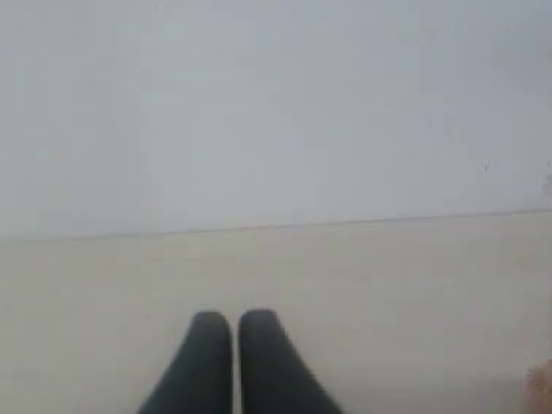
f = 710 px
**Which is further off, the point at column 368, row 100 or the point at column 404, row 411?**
the point at column 368, row 100

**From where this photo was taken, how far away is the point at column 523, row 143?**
approx. 26 inches

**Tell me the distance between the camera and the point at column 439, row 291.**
approx. 23 inches

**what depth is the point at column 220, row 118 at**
approx. 26 inches

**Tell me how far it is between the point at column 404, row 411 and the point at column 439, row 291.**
approx. 6 inches

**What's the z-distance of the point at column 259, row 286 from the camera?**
approx. 24 inches

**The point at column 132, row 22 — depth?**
approx. 24 inches

